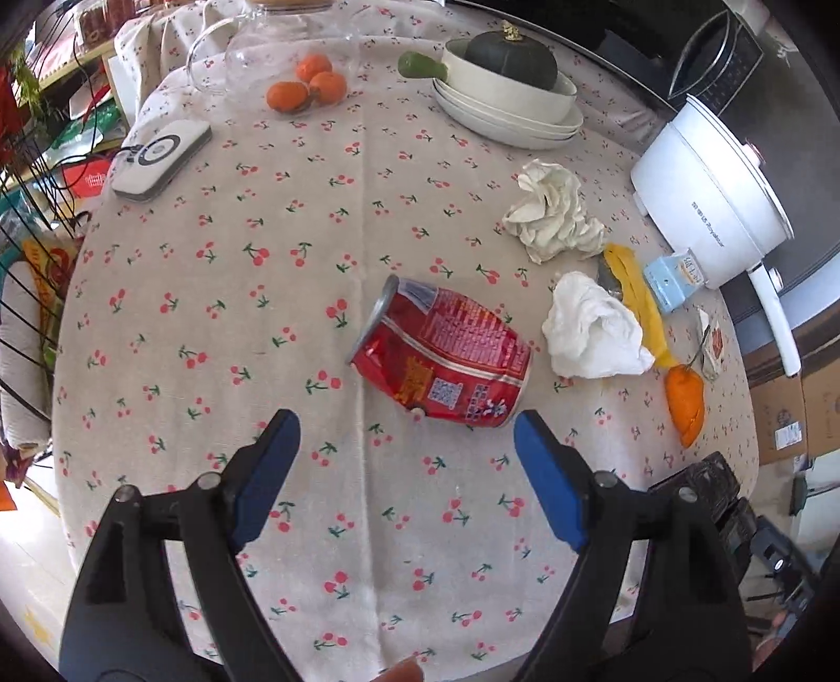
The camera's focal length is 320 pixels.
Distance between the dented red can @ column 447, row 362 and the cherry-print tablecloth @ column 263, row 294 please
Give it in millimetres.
About 112 mm.
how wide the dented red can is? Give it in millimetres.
About 77 mm.
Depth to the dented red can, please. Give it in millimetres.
About 140 mm.
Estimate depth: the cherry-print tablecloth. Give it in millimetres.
About 174 mm.
